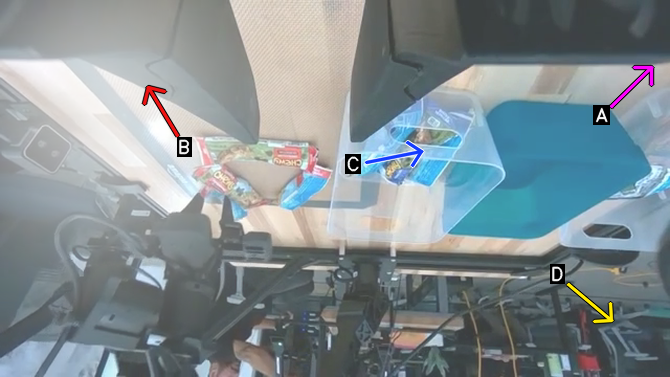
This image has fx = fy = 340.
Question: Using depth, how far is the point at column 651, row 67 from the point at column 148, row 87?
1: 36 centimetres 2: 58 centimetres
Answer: 1

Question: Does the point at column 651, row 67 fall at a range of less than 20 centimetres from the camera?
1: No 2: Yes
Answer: 1

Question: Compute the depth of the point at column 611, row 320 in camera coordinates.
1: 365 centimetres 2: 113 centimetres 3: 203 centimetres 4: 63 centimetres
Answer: 1

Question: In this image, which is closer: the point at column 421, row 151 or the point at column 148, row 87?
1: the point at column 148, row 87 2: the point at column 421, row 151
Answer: 1

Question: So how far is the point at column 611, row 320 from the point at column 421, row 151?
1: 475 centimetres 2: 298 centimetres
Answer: 1

